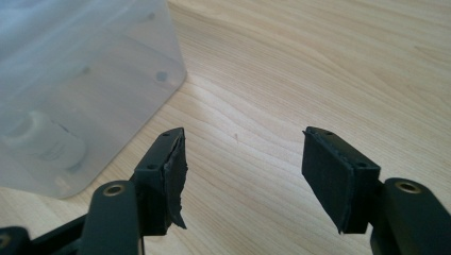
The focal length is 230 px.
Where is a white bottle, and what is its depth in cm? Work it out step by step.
Position in the image: (39, 139)
Edge pixels: (35, 157), (59, 124)
Size in the image = sqrt((59 - 35)^2 + (157 - 124)^2) = 41 px
Physical size ≈ 2.5 cm
Distance from the camera = focal length * physical size / size in the image = 230 * 2.5 / 41 = 14.0 cm
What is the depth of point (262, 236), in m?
0.17
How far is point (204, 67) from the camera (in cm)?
24.9
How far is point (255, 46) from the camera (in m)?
0.26
